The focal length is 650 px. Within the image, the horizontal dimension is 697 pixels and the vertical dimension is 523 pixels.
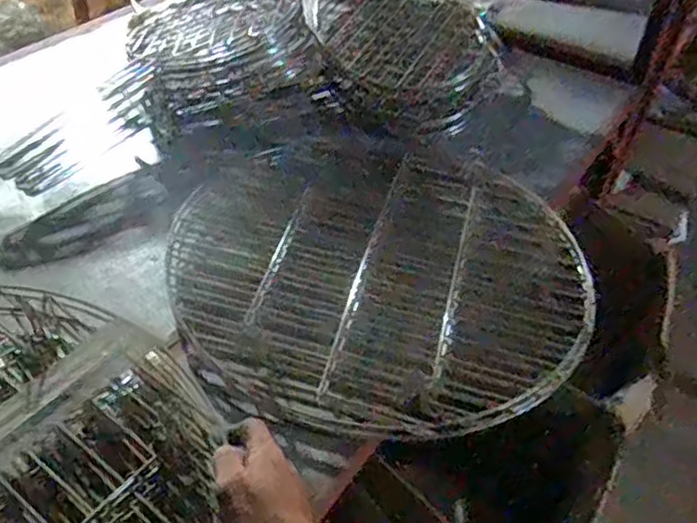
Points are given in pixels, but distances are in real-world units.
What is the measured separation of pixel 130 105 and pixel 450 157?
52.0 centimetres

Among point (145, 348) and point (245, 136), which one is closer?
point (145, 348)

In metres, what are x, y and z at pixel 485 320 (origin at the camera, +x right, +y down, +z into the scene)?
(0.166, 0.072, 0.805)

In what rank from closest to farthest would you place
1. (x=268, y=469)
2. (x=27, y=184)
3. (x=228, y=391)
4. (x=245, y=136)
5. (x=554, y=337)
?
1. (x=268, y=469)
2. (x=228, y=391)
3. (x=554, y=337)
4. (x=27, y=184)
5. (x=245, y=136)

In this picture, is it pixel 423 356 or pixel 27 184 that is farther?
pixel 27 184

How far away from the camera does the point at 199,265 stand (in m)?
0.832

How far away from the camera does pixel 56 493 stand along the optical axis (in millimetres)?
508

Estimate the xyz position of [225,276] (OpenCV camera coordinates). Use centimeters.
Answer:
(-15.5, 1.9, 81.9)

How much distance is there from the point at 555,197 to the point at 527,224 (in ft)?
1.191

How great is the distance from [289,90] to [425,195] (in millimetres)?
330

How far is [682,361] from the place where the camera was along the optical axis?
2.838 ft

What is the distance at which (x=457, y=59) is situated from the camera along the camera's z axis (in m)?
1.163

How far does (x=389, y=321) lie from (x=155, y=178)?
0.446 metres

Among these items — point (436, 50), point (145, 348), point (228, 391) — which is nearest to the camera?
point (145, 348)

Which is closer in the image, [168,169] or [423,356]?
[423,356]

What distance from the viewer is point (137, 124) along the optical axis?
1054 millimetres

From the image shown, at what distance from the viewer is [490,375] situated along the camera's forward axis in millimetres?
748

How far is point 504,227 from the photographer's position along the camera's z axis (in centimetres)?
89.9

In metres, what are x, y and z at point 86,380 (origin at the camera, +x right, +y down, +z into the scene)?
(-0.236, 0.108, 0.577)

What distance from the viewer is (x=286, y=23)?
1090 millimetres

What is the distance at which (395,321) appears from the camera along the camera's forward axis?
2.570 feet

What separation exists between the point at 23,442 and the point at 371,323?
0.393 meters

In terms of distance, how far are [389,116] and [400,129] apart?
0.036m
